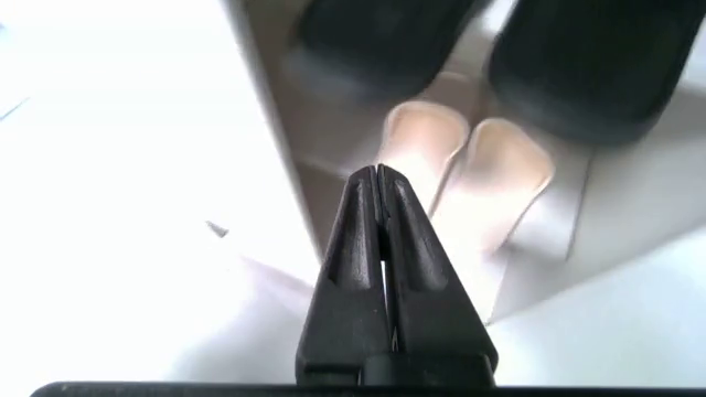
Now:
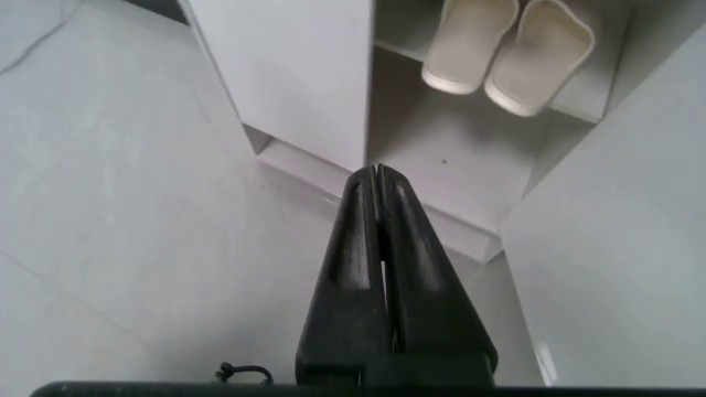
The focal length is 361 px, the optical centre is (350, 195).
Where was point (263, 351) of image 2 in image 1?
out of view
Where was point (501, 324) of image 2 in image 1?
out of view
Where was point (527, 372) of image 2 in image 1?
out of view
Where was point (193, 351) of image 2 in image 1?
out of view
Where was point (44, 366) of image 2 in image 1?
out of view
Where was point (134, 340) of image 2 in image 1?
out of view
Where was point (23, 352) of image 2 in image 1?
out of view
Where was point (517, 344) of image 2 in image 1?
out of view
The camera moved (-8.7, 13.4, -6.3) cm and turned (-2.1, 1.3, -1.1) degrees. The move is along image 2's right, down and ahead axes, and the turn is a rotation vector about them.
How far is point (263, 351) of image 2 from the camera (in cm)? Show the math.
Same point in image 1: out of view, so can't triangulate
Depth ≈ 73.3 cm
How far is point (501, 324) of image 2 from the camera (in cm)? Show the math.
Same point in image 1: out of view, so can't triangulate
Depth ≈ 72.4 cm
